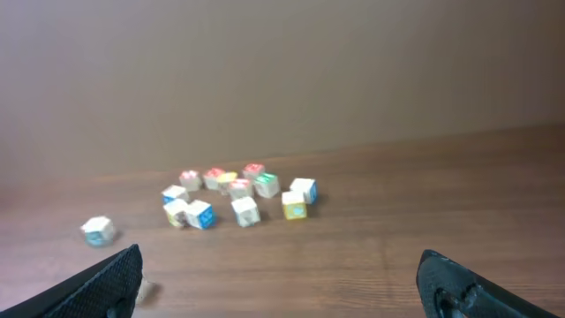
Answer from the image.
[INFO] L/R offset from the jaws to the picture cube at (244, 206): 0.056 metres left
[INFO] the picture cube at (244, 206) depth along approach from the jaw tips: 0.292 metres
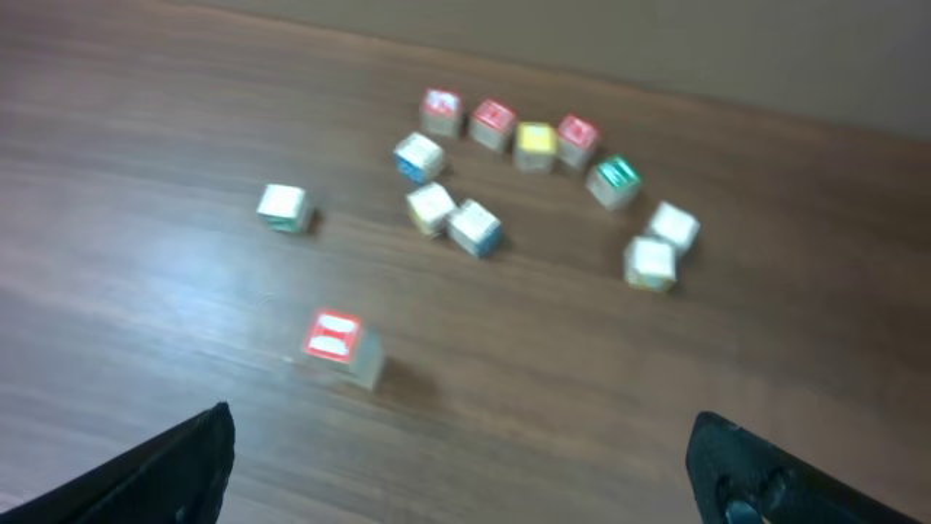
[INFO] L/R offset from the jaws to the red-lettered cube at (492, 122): 0.027 metres right
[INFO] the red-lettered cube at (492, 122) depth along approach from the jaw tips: 0.393 metres
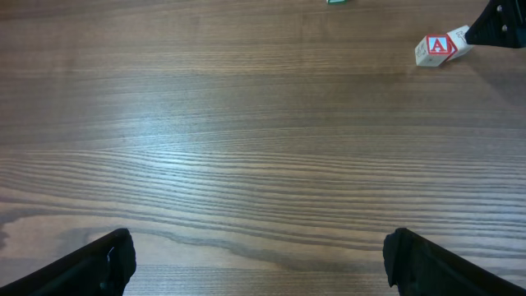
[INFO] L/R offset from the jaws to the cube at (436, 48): 0.226 metres right
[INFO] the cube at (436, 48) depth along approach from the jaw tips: 0.300 metres
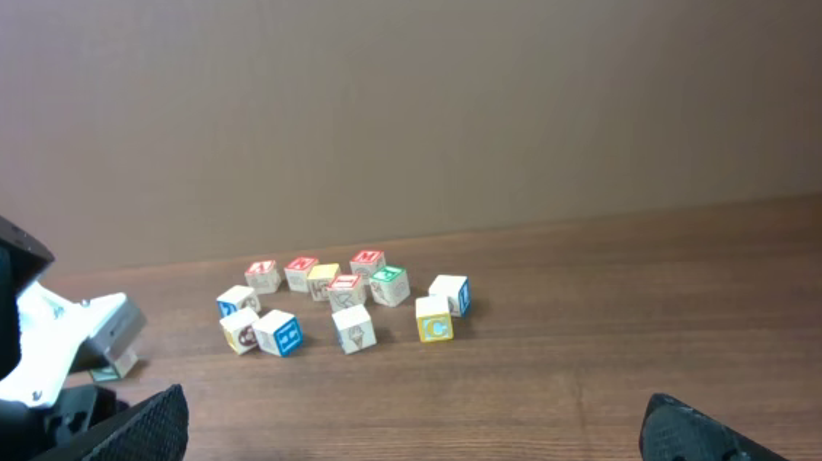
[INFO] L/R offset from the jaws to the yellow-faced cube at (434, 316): 0.016 metres right
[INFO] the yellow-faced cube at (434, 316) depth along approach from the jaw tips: 0.283 metres
